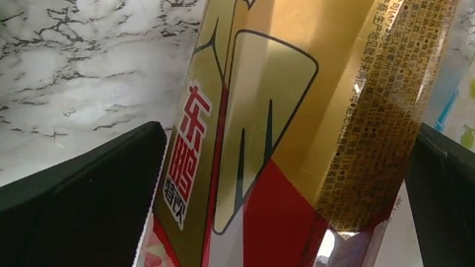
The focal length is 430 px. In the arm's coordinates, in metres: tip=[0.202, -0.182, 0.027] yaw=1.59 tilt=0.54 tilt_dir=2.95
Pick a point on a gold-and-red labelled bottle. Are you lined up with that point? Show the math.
Gold-and-red labelled bottle: at (313, 61)
Where the gripper would land: (280, 129)
Offset right in the image ~ 0.003 m
Offset up in the image ~ 0.040 m
Image right, in the arm's axes = (cos(yaw), sin(yaw)) = (cos(1.59), sin(1.59)) = (-0.019, 1.000)
Image up, in the arm's axes = (-sin(yaw), cos(yaw)) = (-1.000, -0.019)
Move = offset right * image right + offset up * image up = 0.003 * (-0.019, 1.000) + 0.040 * (-1.000, -0.019) = (-0.040, 0.002) m
Target = tip + move = (0.202, -0.182) + (-0.040, 0.002) = (0.162, -0.180) m
Distance to move = sqrt((-0.040)**2 + 0.002**2) = 0.040 m
Lined up (within 0.02 m)? 0.040 >= 0.02, so no
